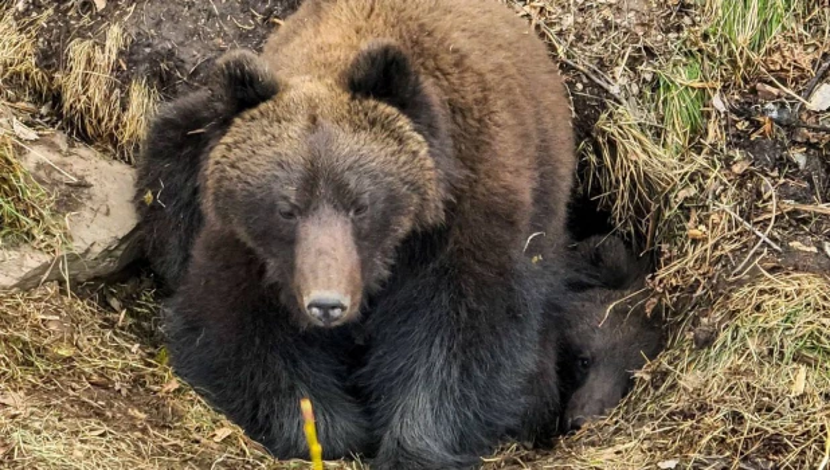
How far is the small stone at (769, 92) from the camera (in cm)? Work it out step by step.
Edges: (755, 89), (779, 96)
Real span ≈ 15.2 cm
Span in the image = √((779 - 755)² + (96 - 89)²) = 25 px
Focal length ≈ 1110 px
Distance = focal length · real span / span in the image = 1110 · 15.2 / 25 = 674.9 cm
